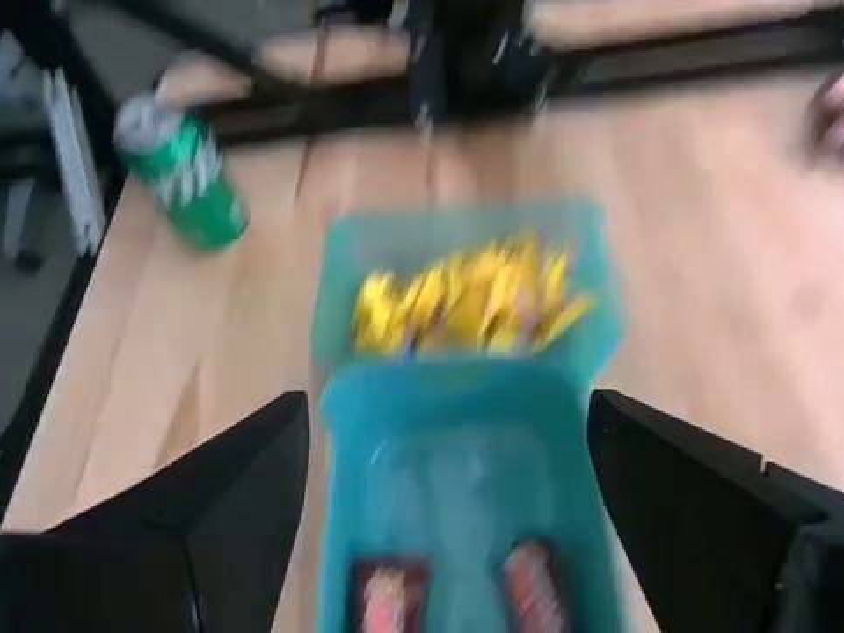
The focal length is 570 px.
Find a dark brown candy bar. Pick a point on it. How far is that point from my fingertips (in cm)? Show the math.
Where the fingertips would meet: pixel (458, 413), depth: about 10.9 cm
Dark brown candy bar: pixel (535, 591), depth: about 30.1 cm
Forward = object depth - fingertip depth = 30.1 - 10.9 = 19.2 cm
Right of the fingertips: about 6.0 cm
Down from the fingertips: about 12.8 cm
Straight-line distance = sqrt(forward^2 + right^2 + down^2) = sqrt(19.2^2 + 6.0^2 + 12.8^2) = 23.8 cm
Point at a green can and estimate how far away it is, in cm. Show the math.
Pixel: (167, 146)
Opposite edges: (151, 193), (214, 145)
Apparent span = sqrt((214 - 151)^2 + (193 - 145)^2) = 79 px
Physical span: about 5.9 cm
Depth = focal length * physical span / apparent span = 570 * 5.9 / 79 = 42.6 cm
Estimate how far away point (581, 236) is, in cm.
39.1
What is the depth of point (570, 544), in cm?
31.4
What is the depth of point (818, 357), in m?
0.366
